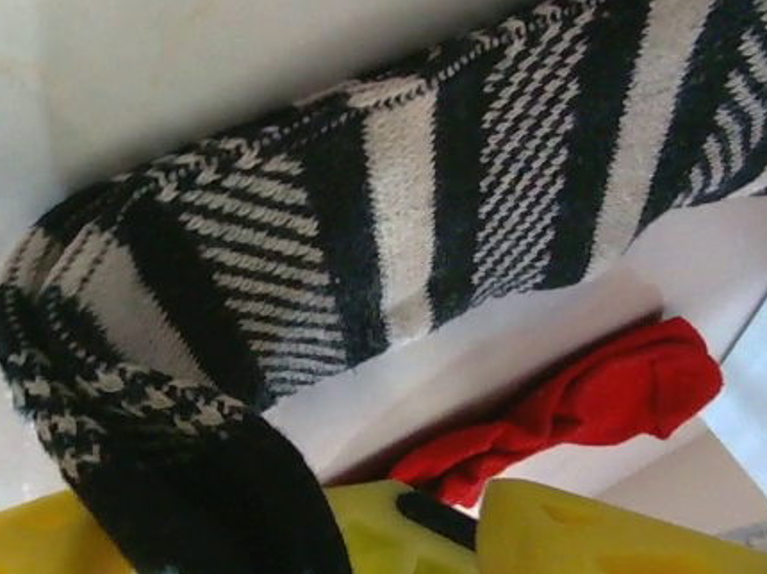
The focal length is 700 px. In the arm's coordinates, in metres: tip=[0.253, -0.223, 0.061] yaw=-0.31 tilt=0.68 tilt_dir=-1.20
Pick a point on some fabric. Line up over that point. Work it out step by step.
Fabric: pixel (218, 277)
Where the gripper would land: (208, 323)
Error right in the picture ≈ 0.003 m
Error up in the picture ≈ 0.009 m
Picture right, in the arm's axes = (cos(yaw), sin(yaw)) = (cos(-0.31), sin(-0.31)) = (0.952, -0.305)
Picture up, in the arm's axes = (-sin(yaw), cos(yaw)) = (0.305, 0.952)
Move = error right * picture right + error up * picture up = 0.003 * (0.952, -0.305) + 0.009 * (0.305, 0.952) = (0.006, 0.008) m
Target = tip + move = (0.253, -0.223) + (0.006, 0.008) = (0.259, -0.215) m
Length of the move = sqrt(0.006^2 + 0.008^2) = 0.010 m
Lined up to begin with (within 0.02 m)? 0.010 < 0.02, so yes
